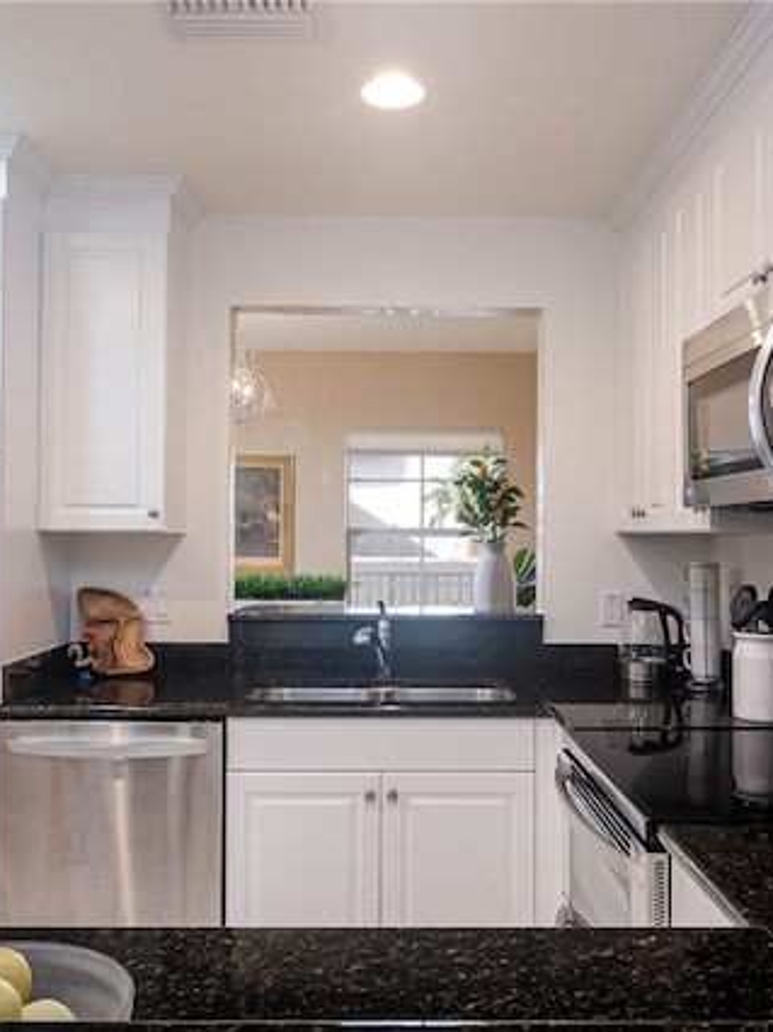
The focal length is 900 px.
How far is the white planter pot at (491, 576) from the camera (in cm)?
315.6
